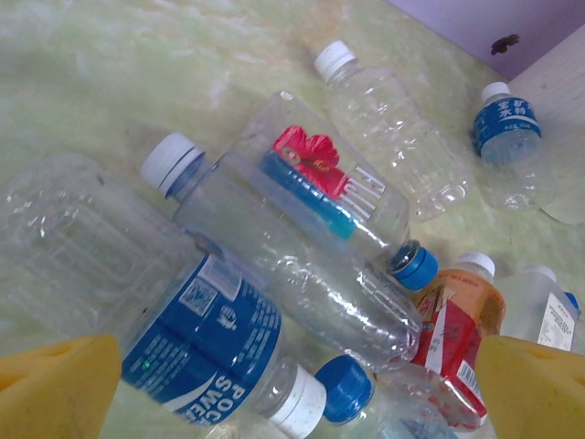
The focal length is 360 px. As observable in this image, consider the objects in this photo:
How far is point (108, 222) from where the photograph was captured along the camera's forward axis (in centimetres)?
13.6

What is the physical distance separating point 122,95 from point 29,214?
126mm

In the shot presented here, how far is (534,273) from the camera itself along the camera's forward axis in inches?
12.06

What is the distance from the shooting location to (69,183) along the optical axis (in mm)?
136

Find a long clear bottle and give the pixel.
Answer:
[292, 274]

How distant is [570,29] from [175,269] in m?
0.698

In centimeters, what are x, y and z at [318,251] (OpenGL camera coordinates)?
(1.4, -1.7, -19.3)

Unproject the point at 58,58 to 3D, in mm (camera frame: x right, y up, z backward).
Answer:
(-141, 96, -214)

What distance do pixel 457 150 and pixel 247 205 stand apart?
1.053 ft

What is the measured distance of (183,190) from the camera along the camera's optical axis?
0.609ft

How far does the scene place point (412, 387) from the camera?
0.204 metres

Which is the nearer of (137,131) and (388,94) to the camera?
(137,131)

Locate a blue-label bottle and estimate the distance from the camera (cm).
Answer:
[201,351], 13.5 cm

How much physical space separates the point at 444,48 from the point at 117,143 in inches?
18.56

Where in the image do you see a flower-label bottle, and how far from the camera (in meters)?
[320,174], 0.219 meters

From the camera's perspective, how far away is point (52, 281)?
0.418 feet

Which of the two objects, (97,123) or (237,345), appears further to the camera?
(97,123)

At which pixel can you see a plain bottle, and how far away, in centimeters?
(393, 137), 27.6 centimeters

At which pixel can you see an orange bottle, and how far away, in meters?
(457, 334), 0.216 meters

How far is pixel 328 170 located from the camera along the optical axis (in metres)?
0.224

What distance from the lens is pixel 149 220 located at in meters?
0.150

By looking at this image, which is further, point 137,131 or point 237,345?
point 137,131
